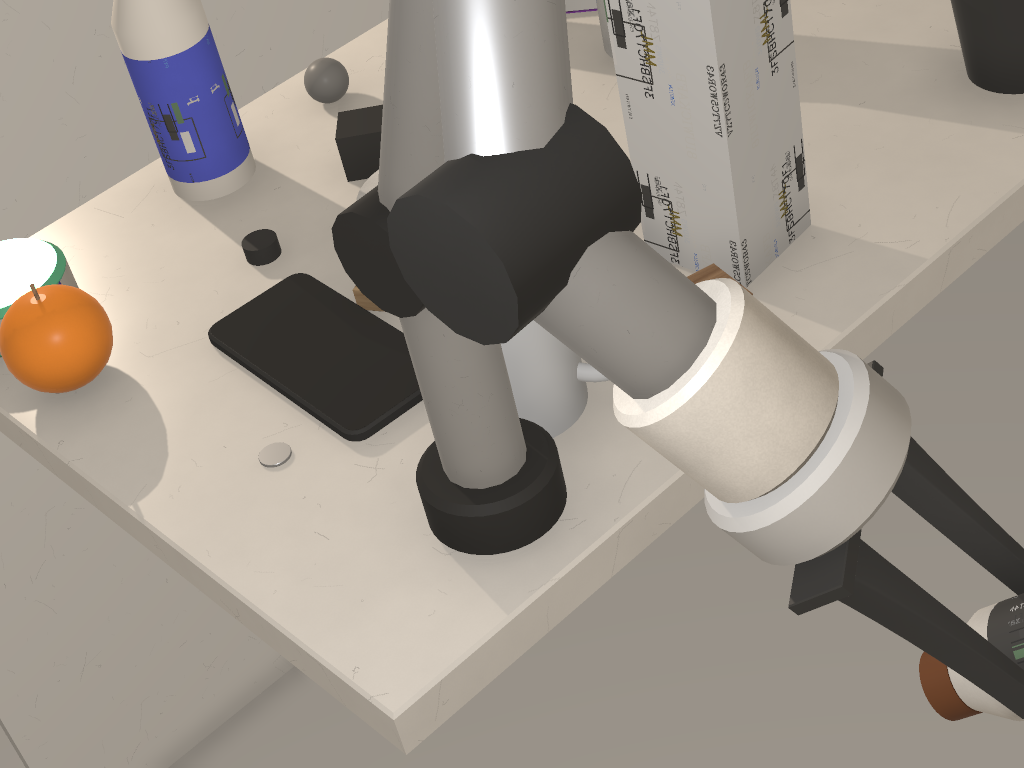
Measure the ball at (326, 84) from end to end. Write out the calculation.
True size ≈ 3.1 cm
Edge pixels: (326, 57), (326, 102)
Apparent size = 102 − 57 = 45 px
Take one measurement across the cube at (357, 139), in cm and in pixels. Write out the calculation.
True size ≈ 4.8 cm
Edge pixels: (355, 180), (359, 109)
Apparent size = √((359 − 355)² + (180 − 109)²) = 71 px
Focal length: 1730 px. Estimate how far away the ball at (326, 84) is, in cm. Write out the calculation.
Distance = focal length × true size ÷ apparent size = 1730 × 3.1 ÷ 45 = 119.2 cm
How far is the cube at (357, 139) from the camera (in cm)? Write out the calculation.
Distance = focal length × true size ÷ apparent size = 1730 × 4.8 ÷ 71 = 117.0 cm
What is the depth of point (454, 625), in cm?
82.9
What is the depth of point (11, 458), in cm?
165.3
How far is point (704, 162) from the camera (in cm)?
94.1
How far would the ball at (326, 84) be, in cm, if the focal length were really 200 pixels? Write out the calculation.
Distance = focal length × true size ÷ apparent size = 200 × 3.1 ÷ 45 = 13.8 cm
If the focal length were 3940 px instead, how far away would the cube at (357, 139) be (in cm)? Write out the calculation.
Distance = focal length × true size ÷ apparent size = 3940 × 4.8 ÷ 71 = 266.4 cm
